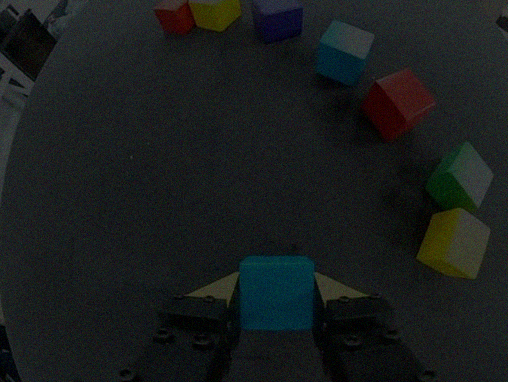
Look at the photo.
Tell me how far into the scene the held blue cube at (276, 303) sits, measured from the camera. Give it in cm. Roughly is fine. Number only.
9

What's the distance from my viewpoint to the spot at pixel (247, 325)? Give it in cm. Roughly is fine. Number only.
9

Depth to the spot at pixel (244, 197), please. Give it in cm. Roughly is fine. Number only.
14

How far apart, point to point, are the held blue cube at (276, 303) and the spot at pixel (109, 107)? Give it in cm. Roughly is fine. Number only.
19

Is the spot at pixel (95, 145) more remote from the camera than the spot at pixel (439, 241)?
Yes

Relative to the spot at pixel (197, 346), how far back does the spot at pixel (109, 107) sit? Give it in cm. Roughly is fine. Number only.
11

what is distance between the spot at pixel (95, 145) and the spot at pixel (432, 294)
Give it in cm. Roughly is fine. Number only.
26

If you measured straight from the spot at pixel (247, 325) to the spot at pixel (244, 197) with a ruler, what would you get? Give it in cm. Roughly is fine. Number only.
7

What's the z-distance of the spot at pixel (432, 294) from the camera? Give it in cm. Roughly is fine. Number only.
11

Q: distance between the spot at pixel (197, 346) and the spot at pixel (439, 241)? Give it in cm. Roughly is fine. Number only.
12

